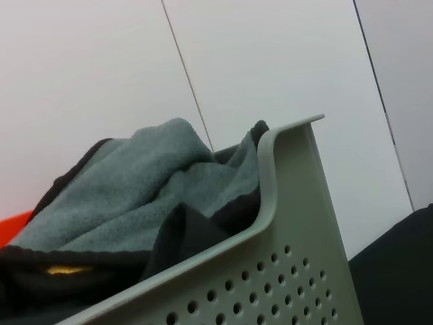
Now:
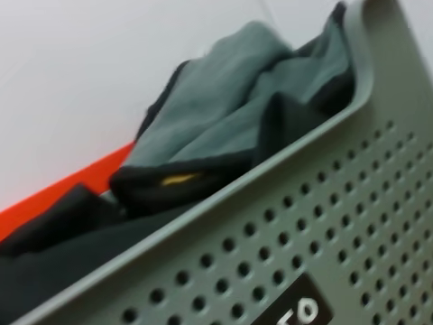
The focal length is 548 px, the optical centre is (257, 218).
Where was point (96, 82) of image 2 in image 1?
[7, 142]
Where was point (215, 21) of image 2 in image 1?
[144, 103]
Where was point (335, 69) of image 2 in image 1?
[244, 186]
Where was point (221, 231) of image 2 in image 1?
out of view
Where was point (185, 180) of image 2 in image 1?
[73, 272]
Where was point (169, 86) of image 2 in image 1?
[84, 159]
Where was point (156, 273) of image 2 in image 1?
out of view
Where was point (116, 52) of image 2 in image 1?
[36, 116]
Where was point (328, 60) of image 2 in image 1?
[239, 175]
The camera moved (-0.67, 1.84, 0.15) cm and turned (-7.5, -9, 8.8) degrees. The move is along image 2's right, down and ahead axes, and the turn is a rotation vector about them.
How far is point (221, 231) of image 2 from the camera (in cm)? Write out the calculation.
Match in image 1: out of view, so can't triangulate
Depth by eye ≈ 18.5 cm
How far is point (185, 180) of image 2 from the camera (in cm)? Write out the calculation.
Match in image 1: (73, 272)
Lens distortion: small
Corrected for the turn = (73, 272) rotated by (7.5, 9, -8.8) degrees = (170, 219)
Parallax in y = 219 - 180 = 39 px
Pixels from centre = 219 - 218 = 1 px
Depth = (focal length × move down - pixels from centre × move ahead) / parallax = (548 × 1.84 - 1 × 0.15) / 39 = (1008.32 - 0.15) / 39 = 1008.17 / 39 = 25.9 cm
